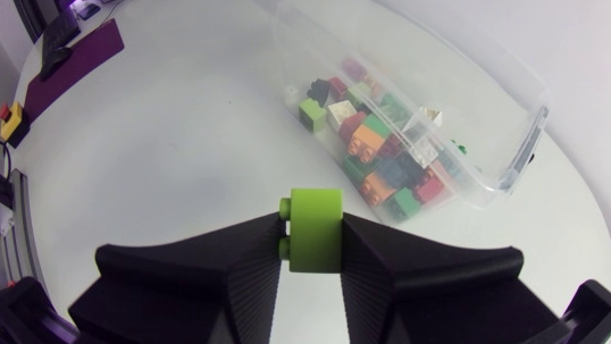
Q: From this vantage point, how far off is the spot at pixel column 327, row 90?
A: About 223 mm from the camera.
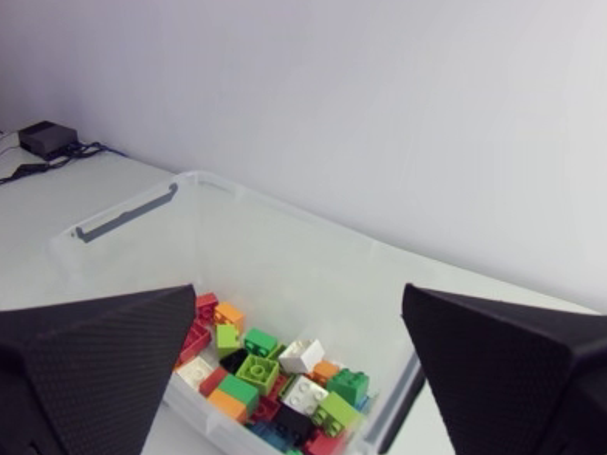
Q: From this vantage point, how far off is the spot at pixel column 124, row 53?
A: About 654 mm from the camera.
